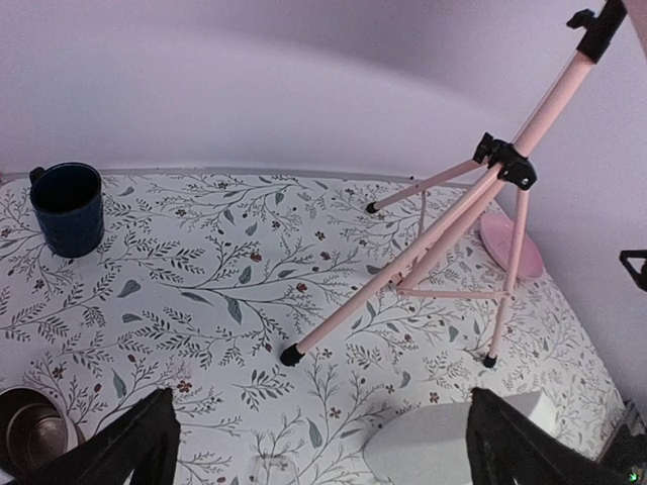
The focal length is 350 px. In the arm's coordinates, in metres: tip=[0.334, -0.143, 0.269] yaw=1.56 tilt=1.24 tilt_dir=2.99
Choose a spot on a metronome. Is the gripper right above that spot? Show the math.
Metronome: pixel (425, 455)
Spot straight below the gripper: (220, 470)
Gap right in the picture ~ 0.167 m
Gap up in the picture ~ 0.012 m
Picture right, in the arm's axes = (cos(yaw), sin(yaw)) = (cos(1.56), sin(1.56)) = (0.011, 1.000)
Picture up, in the arm's axes = (-sin(yaw), cos(yaw)) = (-1.000, 0.011)
Move = gap right * picture right + gap up * picture up = 0.167 * (0.011, 1.000) + 0.012 * (-1.000, 0.011) = (-0.010, 0.167) m
Goal = tip + move = (0.334, -0.143) + (-0.010, 0.167) = (0.324, 0.024) m
Length of the move = sqrt((-0.010)**2 + 0.167**2) = 0.167 m
Lined up (within 0.02 m)? 0.167 >= 0.02, so no
